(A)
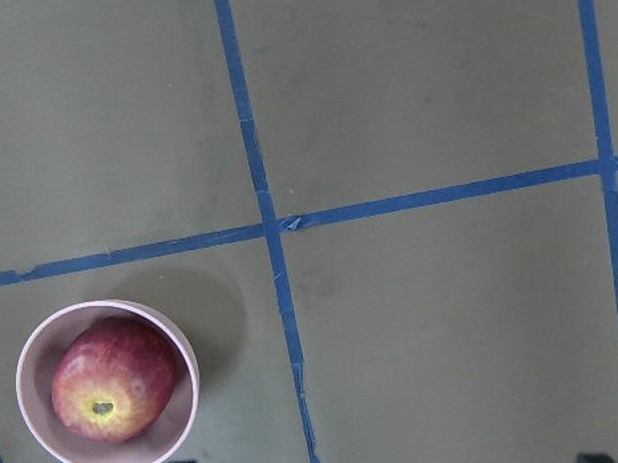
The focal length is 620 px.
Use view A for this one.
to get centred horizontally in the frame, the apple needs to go right.
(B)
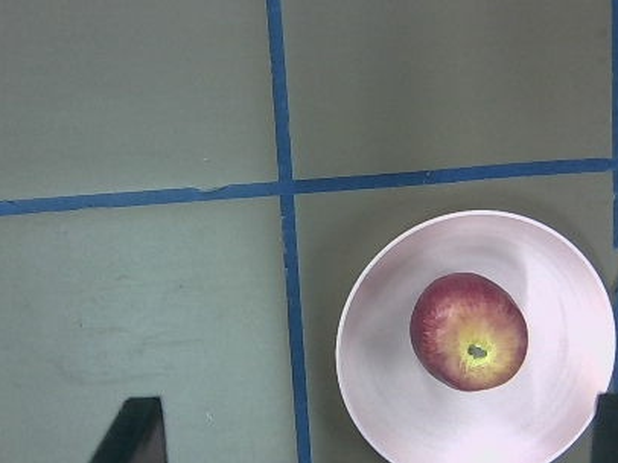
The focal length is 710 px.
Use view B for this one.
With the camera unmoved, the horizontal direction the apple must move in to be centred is left.
